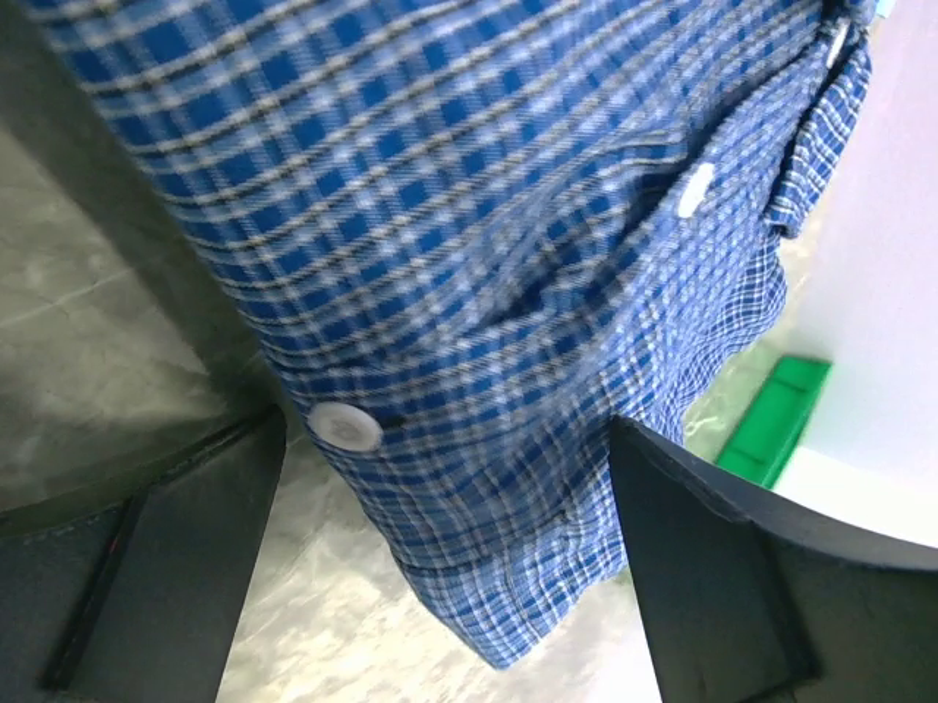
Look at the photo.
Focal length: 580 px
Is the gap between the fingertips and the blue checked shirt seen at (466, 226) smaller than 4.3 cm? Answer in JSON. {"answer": false}
